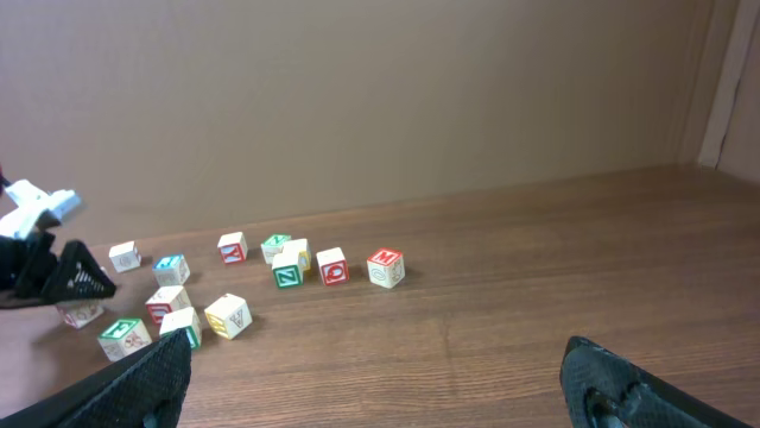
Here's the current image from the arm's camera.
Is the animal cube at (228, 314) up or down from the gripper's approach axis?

Down

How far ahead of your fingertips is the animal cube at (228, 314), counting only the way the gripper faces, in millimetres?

232 millimetres

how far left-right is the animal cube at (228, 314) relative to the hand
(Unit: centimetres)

Left by 15 centimetres

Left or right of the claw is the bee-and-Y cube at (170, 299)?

Left

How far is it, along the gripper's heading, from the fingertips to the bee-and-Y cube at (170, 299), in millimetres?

265 millimetres

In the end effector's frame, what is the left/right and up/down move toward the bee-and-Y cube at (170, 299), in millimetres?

Left by 225 millimetres; down by 186 millimetres

